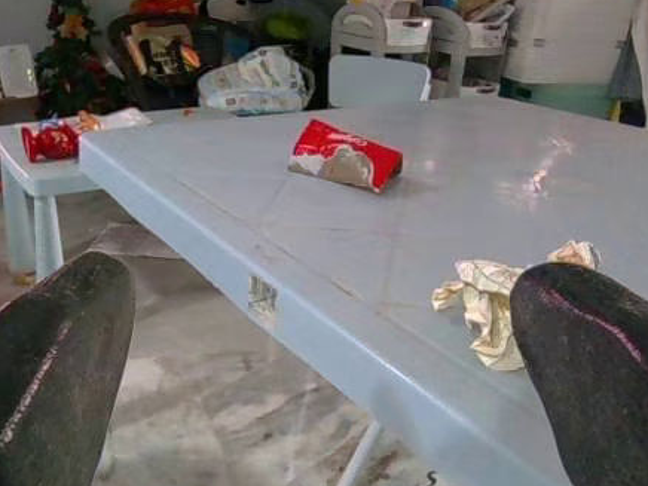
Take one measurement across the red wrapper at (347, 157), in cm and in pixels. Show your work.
Actual size ≈ 4.7 cm
Edge pixels: (340, 181), (355, 135)
Size in the image = √((355 - 340)² + (181 - 135)²) = 48 px
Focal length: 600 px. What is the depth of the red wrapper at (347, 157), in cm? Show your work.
Distance from the camera = focal length × actual size / size in the image = 600 × 4.7 / 48 = 58.8 cm
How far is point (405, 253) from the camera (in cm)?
43.3
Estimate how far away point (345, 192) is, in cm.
54.6
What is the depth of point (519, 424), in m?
0.266
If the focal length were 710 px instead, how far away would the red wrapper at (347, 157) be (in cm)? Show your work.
Distance from the camera = focal length × actual size / size in the image = 710 × 4.7 / 48 = 69.5 cm
